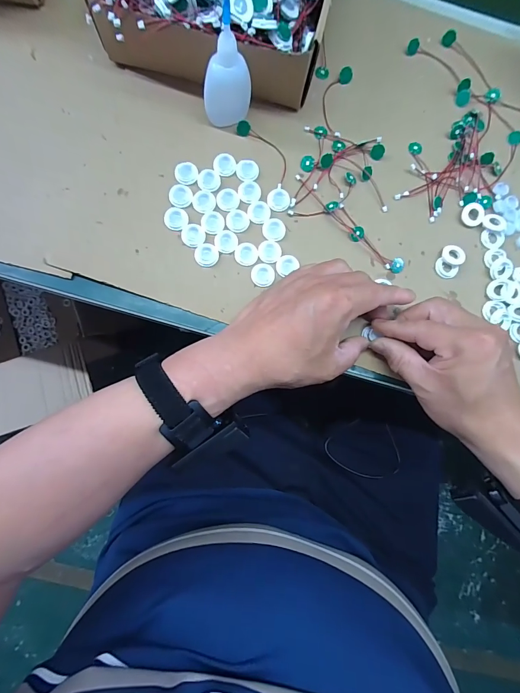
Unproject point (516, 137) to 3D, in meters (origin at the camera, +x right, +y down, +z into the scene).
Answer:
(0.278, -0.227, 0.368)

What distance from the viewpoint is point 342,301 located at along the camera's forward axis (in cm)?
26.8

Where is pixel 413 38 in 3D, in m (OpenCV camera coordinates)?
(0.169, -0.339, 0.373)

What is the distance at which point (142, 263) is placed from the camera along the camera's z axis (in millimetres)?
326

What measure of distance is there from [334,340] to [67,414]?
8.22 inches

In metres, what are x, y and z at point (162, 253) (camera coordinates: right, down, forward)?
(-0.095, -0.090, 0.331)

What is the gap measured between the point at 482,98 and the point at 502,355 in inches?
12.30

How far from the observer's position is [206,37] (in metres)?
0.295

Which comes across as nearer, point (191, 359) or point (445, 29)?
point (191, 359)

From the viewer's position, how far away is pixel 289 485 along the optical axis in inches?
16.68

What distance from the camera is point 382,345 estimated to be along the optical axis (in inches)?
12.40

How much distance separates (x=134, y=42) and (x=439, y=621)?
4.637 ft

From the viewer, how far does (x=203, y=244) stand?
33.3 centimetres

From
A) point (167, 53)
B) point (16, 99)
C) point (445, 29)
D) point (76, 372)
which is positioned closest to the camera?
point (167, 53)

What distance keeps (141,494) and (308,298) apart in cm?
33.4

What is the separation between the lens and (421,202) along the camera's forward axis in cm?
35.6

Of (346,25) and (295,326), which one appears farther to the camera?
(346,25)

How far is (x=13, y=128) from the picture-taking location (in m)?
0.333

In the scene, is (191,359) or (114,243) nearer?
(191,359)

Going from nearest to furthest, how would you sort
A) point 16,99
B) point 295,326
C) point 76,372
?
point 295,326, point 16,99, point 76,372

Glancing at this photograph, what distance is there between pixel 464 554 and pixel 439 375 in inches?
41.38

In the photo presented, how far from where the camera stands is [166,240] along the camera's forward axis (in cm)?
33.2

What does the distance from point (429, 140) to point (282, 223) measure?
7.42 inches
